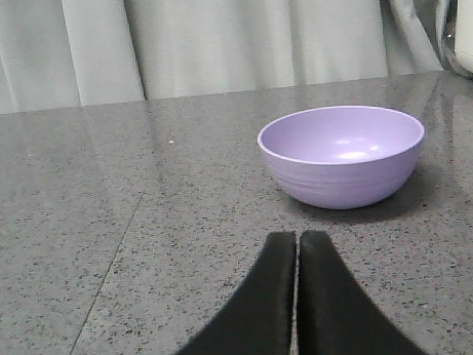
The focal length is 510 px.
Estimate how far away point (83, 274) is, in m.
0.363
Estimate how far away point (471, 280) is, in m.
0.322
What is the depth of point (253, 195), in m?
0.456
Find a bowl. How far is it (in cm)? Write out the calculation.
Position in the image: (323, 165)
Edge pixels: (264, 157), (418, 157)
Apparent size = 418 - 264 = 154 px
Actual size ≈ 11.6 cm
Distance = focal length · actual size / apparent size = 510 · 11.6 / 154 = 38.4 cm
